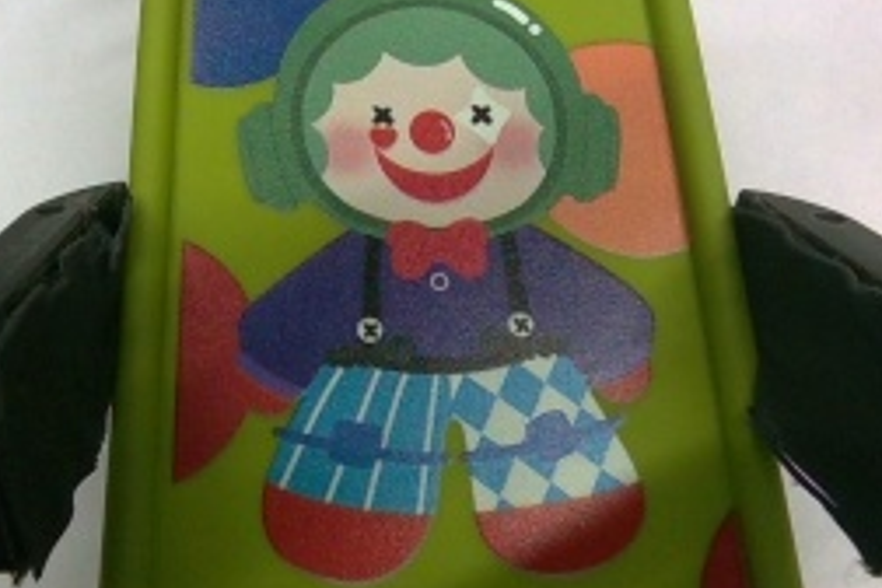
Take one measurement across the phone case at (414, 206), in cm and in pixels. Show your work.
Real size ≈ 6.7 cm
Endpoints: (138, 206), (726, 206)
Size in the image = 726 - 138 = 588 px
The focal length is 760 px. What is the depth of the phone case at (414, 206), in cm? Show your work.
Depth = focal length * real size / size in the image = 760 * 6.7 / 588 = 8.7 cm
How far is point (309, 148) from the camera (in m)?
0.090
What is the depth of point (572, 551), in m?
0.078
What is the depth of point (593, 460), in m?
0.080
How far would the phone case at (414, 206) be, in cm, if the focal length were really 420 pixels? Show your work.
Depth = focal length * real size / size in the image = 420 * 6.7 / 588 = 4.8 cm
